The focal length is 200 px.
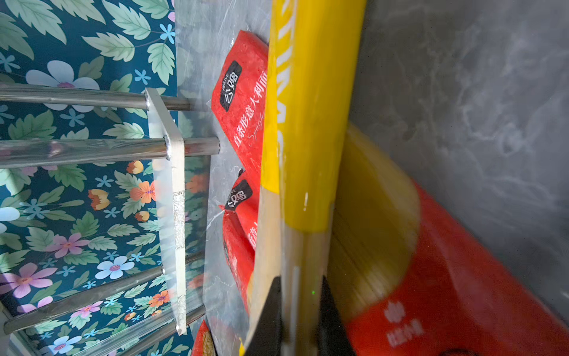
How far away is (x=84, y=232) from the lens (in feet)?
1.70

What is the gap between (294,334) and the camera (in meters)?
0.07

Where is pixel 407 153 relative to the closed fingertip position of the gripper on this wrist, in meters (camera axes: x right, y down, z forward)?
(0.056, -0.059, 0.007)

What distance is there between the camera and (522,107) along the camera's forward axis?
71mm

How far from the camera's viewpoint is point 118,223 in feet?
1.83

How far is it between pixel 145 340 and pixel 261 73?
60.2cm

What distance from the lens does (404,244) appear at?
3.29 inches

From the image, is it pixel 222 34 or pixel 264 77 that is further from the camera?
pixel 222 34

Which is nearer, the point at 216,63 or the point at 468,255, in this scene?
the point at 468,255

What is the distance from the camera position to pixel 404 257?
0.08 m

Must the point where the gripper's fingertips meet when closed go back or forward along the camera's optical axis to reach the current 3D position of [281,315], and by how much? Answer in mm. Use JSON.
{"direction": "back", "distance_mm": 24}

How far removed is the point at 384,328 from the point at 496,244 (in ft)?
0.18

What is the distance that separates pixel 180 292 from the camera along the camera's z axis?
0.40 metres

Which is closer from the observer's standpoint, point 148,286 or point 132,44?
point 132,44

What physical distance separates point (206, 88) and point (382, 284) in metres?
0.33

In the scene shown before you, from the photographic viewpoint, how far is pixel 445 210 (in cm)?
8.9

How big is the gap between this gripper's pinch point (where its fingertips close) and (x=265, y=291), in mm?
24

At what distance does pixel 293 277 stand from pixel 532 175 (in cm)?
9.1

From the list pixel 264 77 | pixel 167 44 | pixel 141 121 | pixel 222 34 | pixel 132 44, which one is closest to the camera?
pixel 264 77

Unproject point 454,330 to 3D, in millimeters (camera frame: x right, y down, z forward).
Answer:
(57, 54, 72)

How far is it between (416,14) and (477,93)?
0.143ft

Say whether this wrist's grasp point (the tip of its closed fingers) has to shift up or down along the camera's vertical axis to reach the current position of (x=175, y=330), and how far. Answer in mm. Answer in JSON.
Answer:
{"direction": "down", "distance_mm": 308}

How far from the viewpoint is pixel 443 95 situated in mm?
87

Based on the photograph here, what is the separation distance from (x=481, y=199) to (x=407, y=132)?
0.04m

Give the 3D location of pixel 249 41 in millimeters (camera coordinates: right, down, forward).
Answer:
(-43, -106, 174)

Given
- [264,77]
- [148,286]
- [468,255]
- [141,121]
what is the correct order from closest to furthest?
1. [468,255]
2. [264,77]
3. [141,121]
4. [148,286]

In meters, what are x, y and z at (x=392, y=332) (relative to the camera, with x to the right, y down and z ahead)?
(0.041, 0.064, 0.085)
